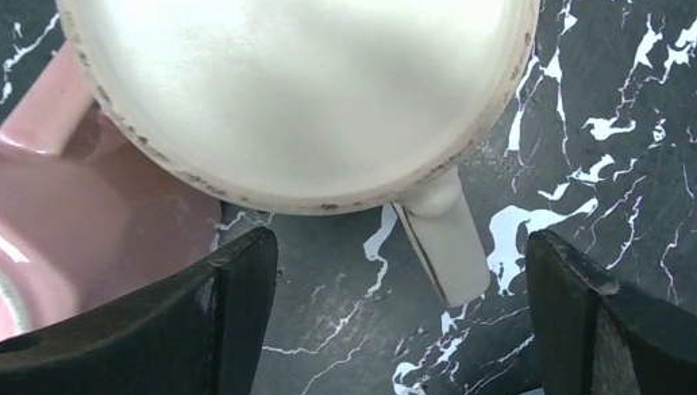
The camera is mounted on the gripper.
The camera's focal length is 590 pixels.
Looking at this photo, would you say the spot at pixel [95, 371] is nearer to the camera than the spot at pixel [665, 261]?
yes
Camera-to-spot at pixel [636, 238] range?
approximately 9.8 inches
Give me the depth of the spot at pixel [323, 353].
approximately 10.1 inches
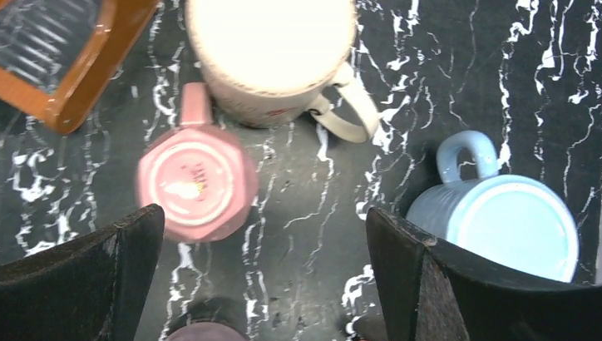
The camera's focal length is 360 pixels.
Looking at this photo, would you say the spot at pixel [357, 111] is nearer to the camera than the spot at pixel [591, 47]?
yes
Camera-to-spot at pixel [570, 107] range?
approximately 14.6 inches
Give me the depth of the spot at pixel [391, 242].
approximately 4.6 inches
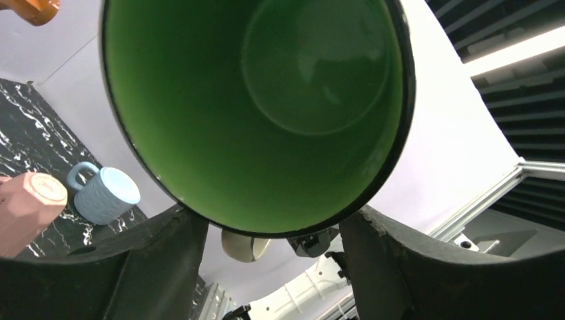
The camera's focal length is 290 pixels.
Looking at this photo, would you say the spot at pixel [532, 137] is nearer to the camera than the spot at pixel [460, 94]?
no
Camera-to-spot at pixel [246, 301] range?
approximately 33.5 inches
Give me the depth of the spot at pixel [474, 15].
approximately 91.1 inches
